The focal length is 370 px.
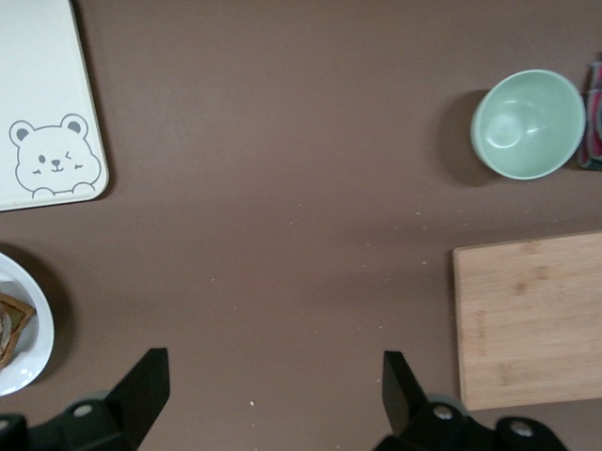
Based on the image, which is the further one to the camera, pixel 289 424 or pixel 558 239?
pixel 289 424

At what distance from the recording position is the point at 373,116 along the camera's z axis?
46.1 cm

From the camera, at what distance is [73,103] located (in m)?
0.467

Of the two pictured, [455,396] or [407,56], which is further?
[455,396]

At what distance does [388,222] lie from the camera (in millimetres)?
484

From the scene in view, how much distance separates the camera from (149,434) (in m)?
0.549

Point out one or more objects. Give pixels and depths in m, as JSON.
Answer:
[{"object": "green bowl", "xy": [529, 124], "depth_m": 0.442}]

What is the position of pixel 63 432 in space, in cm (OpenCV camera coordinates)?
(-6.5, 5.6, 9.7)

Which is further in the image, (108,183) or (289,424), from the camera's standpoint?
(289,424)

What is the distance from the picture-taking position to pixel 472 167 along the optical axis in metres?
0.469

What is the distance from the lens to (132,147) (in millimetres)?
476

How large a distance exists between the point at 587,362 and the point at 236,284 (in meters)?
0.494

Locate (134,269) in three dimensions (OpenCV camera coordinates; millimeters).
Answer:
(-236, 59, 505)

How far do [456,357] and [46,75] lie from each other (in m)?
0.668

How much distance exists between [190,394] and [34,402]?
24.0 centimetres

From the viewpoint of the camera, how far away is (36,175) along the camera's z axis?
48.4 cm

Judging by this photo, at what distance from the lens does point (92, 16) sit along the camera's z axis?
1.474 feet

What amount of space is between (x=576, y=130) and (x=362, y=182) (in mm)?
246
